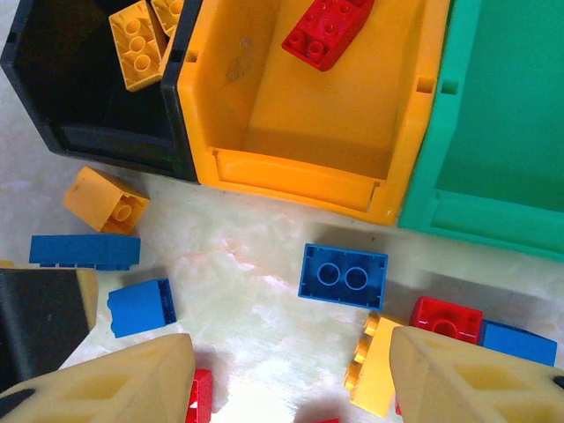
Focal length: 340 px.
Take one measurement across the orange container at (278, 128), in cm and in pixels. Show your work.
True span ≈ 12.0 cm
Opposite edges: (182, 68), (429, 114)
Span in pixels = √((429 − 182)² + (114 − 68)²) = 251 px
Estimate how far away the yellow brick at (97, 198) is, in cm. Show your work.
True span ≈ 4.8 cm
Opposite edges: (74, 183), (135, 222)
Span in pixels = √((135 − 74)² + (222 − 183)²) = 72 px
Distance = focal length × true span ÷ span in pixels = 340 × 4.8 ÷ 72 = 22.7 cm
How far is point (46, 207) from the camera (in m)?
0.274
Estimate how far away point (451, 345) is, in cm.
7.7
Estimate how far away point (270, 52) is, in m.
0.248
